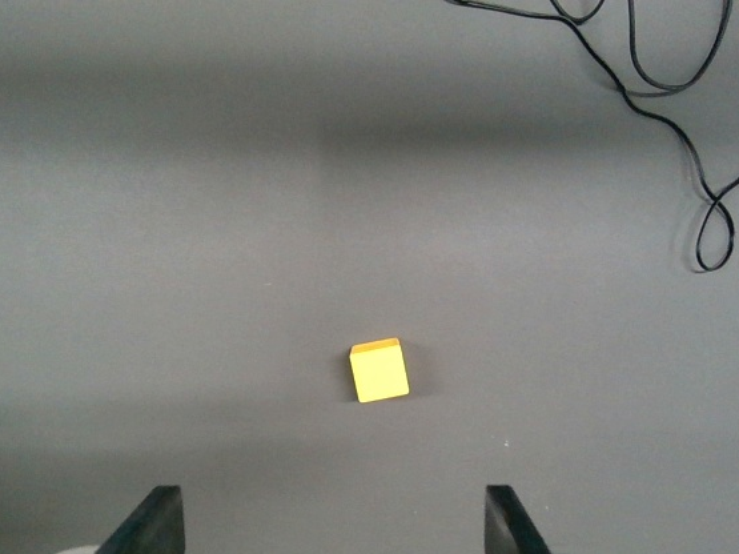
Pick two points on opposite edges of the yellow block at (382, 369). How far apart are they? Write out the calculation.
True size ~ 5.4 cm
Edge pixels: (351, 376), (405, 365)
Size in pixels = sqrt((405 - 351)**2 + (376 - 365)**2) = 55 px
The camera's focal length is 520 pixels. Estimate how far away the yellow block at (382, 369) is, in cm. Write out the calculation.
Depth = focal length * true size / size in pixels = 520 * 5.4 / 55 = 51.1 cm
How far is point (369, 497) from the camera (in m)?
0.575
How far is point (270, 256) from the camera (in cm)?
54.6
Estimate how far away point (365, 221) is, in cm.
54.0
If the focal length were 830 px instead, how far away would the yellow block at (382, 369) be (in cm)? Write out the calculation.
Depth = focal length * true size / size in pixels = 830 * 5.4 / 55 = 81.5 cm
